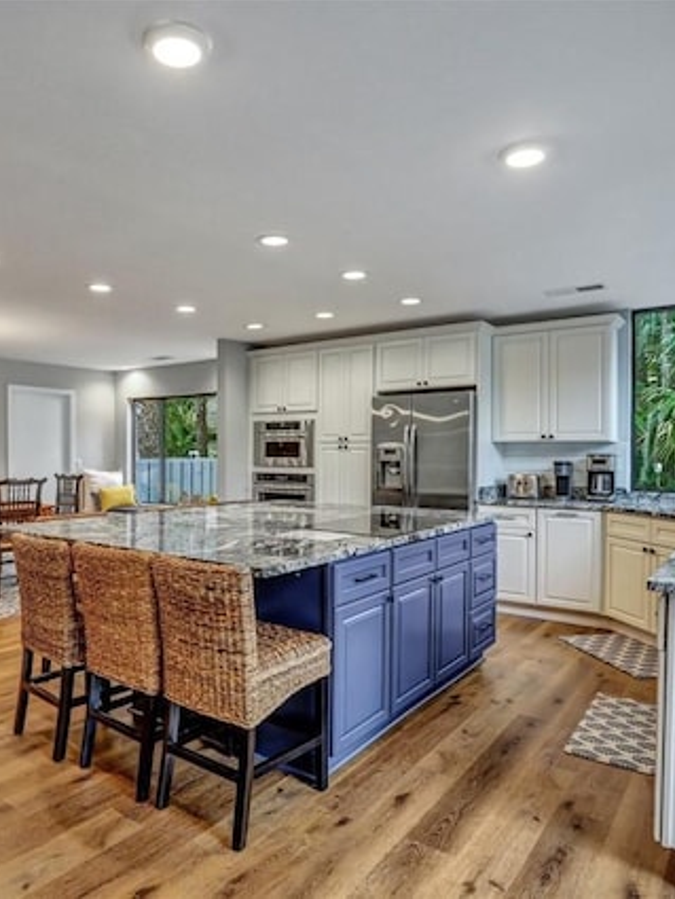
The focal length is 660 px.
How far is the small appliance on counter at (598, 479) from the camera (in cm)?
514.5
